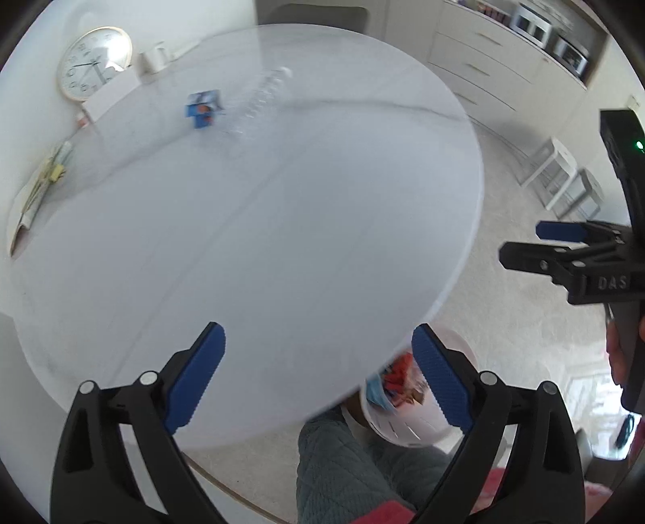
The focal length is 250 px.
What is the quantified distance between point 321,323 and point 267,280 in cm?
6.8

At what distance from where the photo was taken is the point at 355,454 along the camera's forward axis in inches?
18.56

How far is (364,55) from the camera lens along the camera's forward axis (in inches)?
18.01

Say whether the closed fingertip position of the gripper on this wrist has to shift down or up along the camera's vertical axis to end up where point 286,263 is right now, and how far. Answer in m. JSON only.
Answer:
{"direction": "up", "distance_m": 0.034}

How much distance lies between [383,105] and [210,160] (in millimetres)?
301

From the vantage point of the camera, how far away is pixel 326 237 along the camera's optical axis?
0.261 m

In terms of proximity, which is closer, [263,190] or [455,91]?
[263,190]

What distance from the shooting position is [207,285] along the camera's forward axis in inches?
9.51

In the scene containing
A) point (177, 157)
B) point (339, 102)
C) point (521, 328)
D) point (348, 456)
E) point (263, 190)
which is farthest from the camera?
point (521, 328)

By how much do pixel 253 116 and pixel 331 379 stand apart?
1.271 feet

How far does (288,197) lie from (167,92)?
0.493 m

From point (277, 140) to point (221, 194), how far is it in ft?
0.374

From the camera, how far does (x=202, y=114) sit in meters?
0.322

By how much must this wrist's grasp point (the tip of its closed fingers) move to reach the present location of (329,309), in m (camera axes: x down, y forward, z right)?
(0.010, 0.103, 0.011)

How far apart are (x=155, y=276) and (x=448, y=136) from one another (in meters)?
0.473

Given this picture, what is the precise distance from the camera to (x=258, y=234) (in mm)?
263

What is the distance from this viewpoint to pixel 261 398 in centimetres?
20.2

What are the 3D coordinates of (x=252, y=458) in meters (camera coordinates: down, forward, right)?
(0.770, 0.727, -0.257)

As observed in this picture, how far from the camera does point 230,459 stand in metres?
0.717

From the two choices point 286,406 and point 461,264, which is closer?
point 286,406

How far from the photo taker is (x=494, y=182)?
1251 millimetres

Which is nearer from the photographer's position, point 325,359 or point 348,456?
point 325,359

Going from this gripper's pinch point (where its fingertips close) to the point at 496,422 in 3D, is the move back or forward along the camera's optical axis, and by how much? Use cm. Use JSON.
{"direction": "back", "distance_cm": 8.5}

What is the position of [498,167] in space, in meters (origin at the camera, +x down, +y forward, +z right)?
(-0.671, 1.311, 1.269)

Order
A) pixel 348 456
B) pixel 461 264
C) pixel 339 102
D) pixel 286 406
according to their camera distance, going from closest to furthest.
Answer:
pixel 286 406 → pixel 461 264 → pixel 339 102 → pixel 348 456

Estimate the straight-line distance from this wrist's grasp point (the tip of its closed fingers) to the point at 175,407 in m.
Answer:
0.084

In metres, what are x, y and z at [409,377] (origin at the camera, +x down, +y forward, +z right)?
(0.294, 0.557, 0.234)
